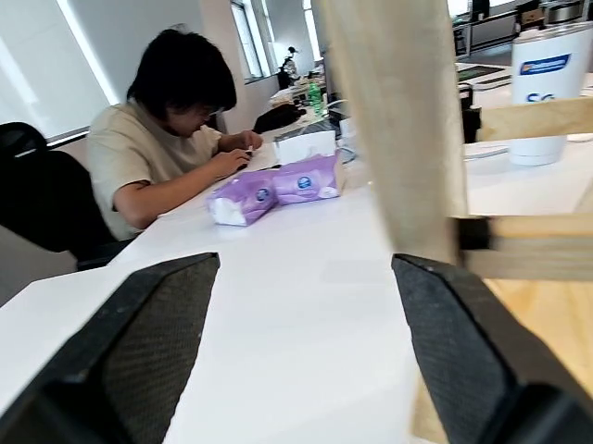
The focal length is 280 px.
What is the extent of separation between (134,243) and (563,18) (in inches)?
30.41

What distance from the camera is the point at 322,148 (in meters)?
0.515

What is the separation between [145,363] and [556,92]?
507mm

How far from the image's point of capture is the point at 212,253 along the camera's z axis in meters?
0.096

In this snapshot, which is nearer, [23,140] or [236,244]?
[236,244]

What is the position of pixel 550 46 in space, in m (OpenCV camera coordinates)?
(0.298, -0.235, 0.329)

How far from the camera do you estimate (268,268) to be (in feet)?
1.236

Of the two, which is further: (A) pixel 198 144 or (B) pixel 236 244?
(A) pixel 198 144

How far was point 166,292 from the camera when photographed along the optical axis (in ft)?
0.219

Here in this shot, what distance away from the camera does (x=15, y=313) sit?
1.535 ft

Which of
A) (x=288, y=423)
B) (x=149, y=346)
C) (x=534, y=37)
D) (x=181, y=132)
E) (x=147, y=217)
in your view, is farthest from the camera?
(x=181, y=132)

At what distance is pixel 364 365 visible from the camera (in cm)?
21.7

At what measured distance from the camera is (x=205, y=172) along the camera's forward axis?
2.522 ft

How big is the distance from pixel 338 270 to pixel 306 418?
0.169 m

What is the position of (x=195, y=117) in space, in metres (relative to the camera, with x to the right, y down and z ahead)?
(-0.317, -0.370, 0.828)

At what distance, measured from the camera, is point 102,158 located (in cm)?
72.8

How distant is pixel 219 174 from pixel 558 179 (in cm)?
72.4
